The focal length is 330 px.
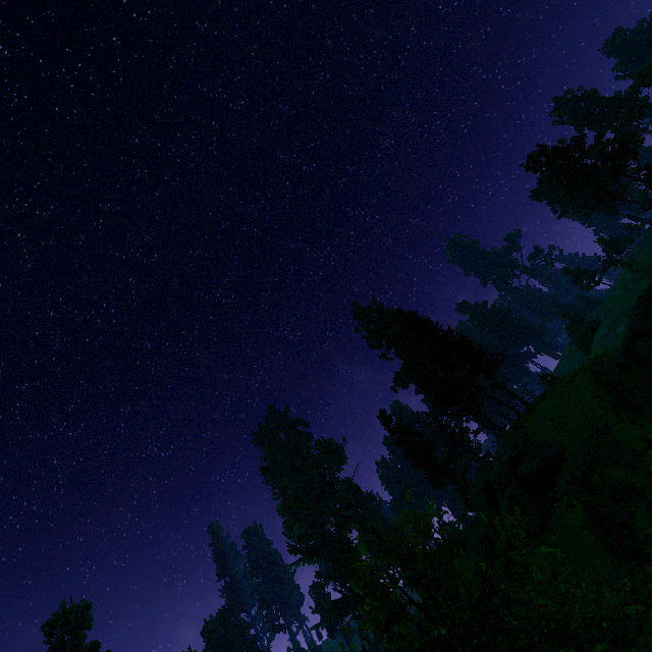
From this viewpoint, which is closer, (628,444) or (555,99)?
(628,444)

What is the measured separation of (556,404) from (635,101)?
3095 inches

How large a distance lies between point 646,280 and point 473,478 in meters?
49.6

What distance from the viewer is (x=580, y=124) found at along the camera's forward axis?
2923 inches

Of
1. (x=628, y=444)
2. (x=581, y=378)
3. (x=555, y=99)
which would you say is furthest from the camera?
(x=555, y=99)

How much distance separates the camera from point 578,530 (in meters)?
19.3

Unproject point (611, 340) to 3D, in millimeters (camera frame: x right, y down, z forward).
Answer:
(45499, 2352, 51906)

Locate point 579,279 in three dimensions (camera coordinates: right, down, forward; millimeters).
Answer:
(57271, -10486, 73750)

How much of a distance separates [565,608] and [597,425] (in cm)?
1106

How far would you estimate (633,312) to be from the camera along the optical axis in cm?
2011

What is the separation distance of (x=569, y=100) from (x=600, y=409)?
88.3 meters

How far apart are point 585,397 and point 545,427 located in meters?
3.36

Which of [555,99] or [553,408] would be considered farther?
[555,99]

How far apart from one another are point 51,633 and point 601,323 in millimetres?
122686

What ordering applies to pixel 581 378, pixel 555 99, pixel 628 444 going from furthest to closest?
1. pixel 555 99
2. pixel 581 378
3. pixel 628 444

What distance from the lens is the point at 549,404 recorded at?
2408cm

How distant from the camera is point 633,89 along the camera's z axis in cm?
6675

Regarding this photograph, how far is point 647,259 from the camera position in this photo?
186ft

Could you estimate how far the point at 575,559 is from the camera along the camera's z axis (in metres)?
19.3

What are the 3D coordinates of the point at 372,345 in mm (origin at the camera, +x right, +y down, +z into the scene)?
(9016, 3864, 63406)

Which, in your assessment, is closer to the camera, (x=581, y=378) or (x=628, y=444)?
(x=628, y=444)

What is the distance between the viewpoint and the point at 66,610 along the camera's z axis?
2721 inches

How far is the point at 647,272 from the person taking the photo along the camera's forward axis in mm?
53875
